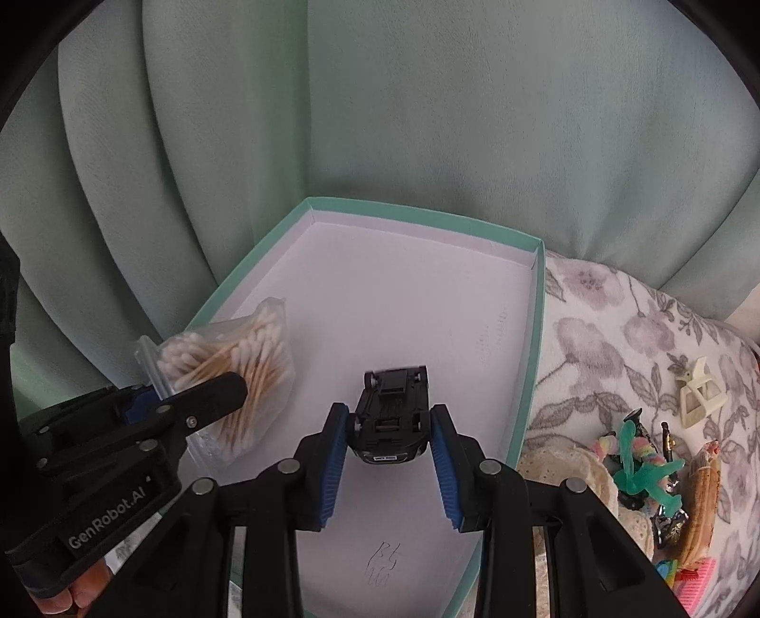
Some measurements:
I need the 3D location of the black toy car in the camera's coordinate frame (x right, y down, z forward). What is it in cm?

(0.4, 2.6, 12.6)

